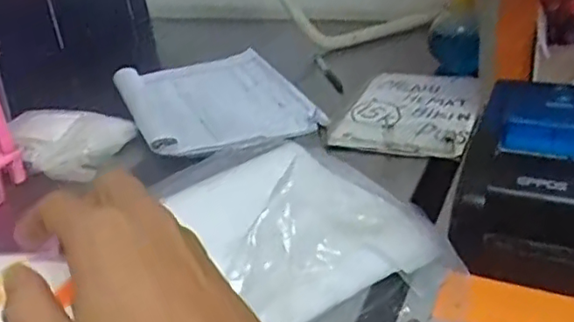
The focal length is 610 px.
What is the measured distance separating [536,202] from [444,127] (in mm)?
221

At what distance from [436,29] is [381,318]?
1.499 ft

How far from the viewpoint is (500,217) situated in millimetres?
466

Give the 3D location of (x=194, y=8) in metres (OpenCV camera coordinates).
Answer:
(-0.169, -0.280, 1.128)

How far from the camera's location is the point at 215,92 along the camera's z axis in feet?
2.73

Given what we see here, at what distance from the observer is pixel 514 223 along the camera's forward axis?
1.518ft

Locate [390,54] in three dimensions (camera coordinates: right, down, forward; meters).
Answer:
(0.152, -0.156, 0.900)

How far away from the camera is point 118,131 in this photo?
2.324 ft

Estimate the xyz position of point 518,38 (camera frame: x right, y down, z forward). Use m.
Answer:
(0.238, -0.125, 0.631)

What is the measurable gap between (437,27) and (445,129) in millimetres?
191

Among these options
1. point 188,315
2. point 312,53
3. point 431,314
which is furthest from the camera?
point 312,53

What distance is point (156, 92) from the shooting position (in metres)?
0.83

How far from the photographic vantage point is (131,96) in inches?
31.84

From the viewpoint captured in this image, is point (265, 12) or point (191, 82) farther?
point (265, 12)

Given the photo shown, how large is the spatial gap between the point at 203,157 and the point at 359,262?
24.3cm

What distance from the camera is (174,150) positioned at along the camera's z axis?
26.16 inches

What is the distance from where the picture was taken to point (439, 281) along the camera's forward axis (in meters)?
0.47

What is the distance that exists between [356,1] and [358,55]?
0.469 ft

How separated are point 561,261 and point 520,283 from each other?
0.121ft

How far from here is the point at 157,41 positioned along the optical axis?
4.044 feet

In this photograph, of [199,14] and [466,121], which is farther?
[199,14]

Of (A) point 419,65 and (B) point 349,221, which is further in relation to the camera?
(A) point 419,65

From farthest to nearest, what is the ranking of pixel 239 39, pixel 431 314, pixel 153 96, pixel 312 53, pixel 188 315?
pixel 239 39, pixel 312 53, pixel 153 96, pixel 431 314, pixel 188 315
